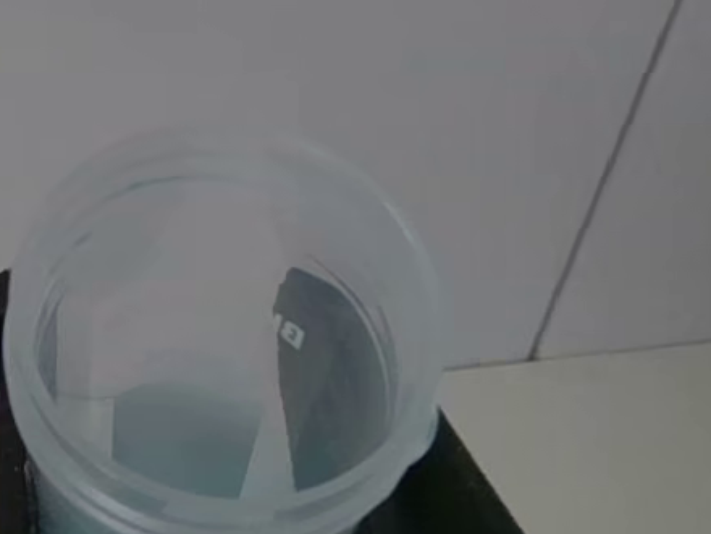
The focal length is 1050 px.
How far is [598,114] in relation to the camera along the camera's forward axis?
1.460ft

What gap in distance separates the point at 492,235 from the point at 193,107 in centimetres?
15.5

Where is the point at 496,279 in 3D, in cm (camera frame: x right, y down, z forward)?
(6.0, 0.6, 49.9)

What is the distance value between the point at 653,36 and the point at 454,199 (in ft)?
0.300

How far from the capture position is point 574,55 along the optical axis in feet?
1.382

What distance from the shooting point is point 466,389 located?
53.3cm

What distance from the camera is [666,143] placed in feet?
1.540

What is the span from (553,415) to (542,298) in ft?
0.188

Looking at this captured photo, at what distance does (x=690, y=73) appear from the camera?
44.6cm

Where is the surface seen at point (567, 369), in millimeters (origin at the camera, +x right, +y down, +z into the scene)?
(99, 51, 552)

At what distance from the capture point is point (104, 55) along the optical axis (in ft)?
1.168

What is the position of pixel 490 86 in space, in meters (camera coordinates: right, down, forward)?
(0.047, -0.067, 0.419)

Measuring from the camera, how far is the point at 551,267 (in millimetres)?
504

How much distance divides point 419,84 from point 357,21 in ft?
0.128

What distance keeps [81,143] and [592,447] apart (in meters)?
0.281

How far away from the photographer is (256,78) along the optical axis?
1.257 ft

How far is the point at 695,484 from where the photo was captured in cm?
51.3
